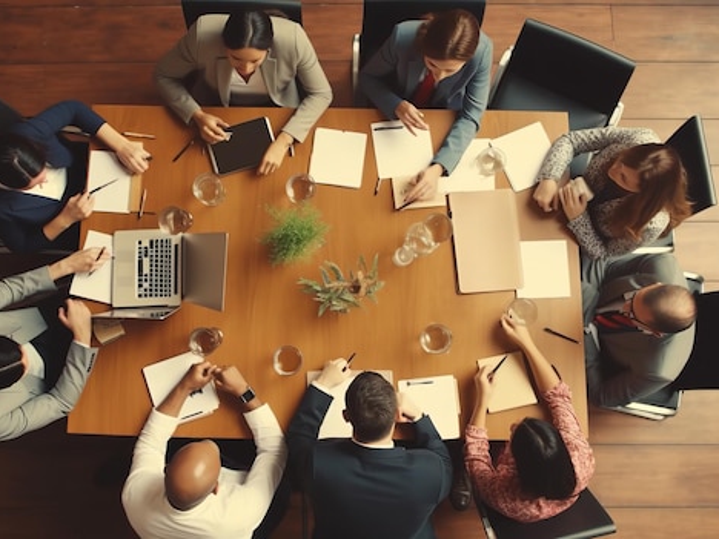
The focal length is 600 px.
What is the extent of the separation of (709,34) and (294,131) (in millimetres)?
2454

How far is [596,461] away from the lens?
279 centimetres

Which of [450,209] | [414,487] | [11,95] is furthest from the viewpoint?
[11,95]

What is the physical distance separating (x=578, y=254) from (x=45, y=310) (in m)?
2.00

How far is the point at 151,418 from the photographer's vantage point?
195cm

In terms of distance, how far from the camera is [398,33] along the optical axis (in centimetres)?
221

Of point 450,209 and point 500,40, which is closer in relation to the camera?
point 450,209

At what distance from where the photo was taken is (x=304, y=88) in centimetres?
231

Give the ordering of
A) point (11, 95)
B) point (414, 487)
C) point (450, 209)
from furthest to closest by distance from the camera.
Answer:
1. point (11, 95)
2. point (450, 209)
3. point (414, 487)

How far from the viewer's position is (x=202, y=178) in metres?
2.13

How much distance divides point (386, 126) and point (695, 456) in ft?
6.91

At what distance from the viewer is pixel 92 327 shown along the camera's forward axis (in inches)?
78.8

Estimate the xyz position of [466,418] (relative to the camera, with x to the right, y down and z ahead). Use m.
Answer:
(0.36, 0.51, 2.03)

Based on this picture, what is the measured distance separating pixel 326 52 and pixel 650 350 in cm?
213

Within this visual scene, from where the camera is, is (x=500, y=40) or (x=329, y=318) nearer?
(x=329, y=318)

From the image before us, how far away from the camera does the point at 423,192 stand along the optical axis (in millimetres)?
2115

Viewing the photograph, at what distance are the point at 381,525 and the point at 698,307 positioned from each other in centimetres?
138

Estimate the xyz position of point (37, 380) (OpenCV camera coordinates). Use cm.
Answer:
(-115, 39, 209)

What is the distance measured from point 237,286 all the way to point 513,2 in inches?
89.8

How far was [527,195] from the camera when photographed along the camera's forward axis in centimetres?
218

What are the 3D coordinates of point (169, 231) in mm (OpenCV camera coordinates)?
(-673, -136, 2095)

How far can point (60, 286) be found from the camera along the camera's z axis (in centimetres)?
217
